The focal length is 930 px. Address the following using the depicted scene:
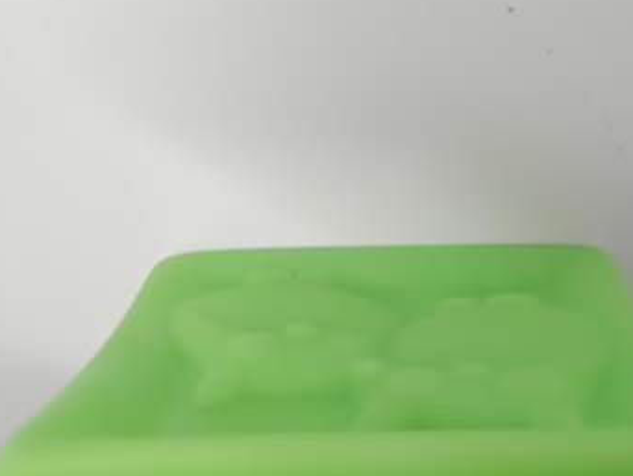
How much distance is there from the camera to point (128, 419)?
0.074 m

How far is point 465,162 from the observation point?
109 millimetres

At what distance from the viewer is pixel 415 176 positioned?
0.110 meters

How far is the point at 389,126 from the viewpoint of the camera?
0.109 m

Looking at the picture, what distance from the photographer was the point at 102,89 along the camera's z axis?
111 mm

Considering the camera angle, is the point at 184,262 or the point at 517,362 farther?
the point at 184,262

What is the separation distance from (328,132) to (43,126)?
3.3 centimetres

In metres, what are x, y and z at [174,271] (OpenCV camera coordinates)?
(-0.015, 0.004, 0.103)

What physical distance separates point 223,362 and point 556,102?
0.051 m

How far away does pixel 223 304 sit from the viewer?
0.298 feet

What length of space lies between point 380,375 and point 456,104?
0.041 meters

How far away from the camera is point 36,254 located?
0.117 meters

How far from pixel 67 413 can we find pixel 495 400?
3.3 centimetres

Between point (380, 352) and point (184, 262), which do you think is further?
point (184, 262)

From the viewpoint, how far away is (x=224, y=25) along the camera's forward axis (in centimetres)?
10.8

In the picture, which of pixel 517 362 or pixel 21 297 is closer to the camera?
pixel 517 362

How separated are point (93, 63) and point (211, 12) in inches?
0.58

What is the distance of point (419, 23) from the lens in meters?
0.106

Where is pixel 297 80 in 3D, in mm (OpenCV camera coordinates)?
(-2, -18, 108)

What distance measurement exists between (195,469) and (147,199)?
5.2 cm

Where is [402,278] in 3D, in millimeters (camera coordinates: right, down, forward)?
(9, 4, 97)
